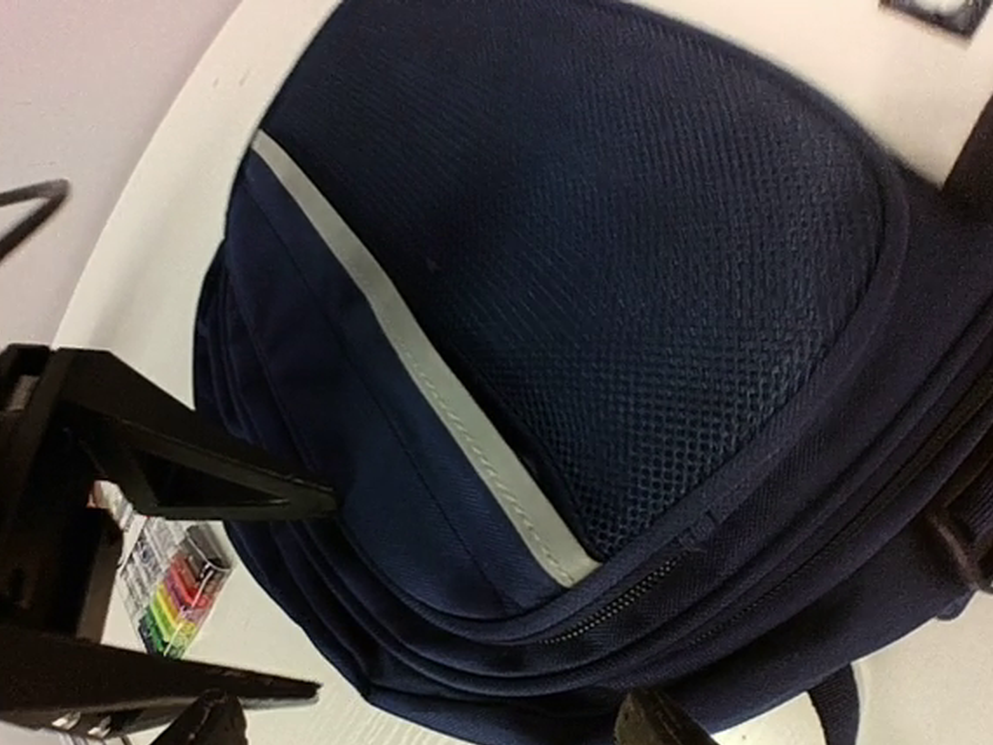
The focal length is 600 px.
[request] In this view, are the fingertips located to the left of the navy fabric located at (579, 234)?
[reply] Yes
[request] For the navy fabric located at (579, 234), the stationary target, which direction must the zipper located at (861, 521) be moved horizontally in the image?
[reply] Left
[request] Would the gripper's fingertips pass the zipper located at (861, 521) on a forward move of 5 cm?
[reply] Yes
[request] Tell me if the navy fabric located at (579, 234) is up or down from the zipper located at (861, 521) in this photo.
[reply] Up
[request] Would the fingertips go beyond being level with the navy fabric located at (579, 234) if the gripper moved 15 cm the way it points?
[reply] Yes
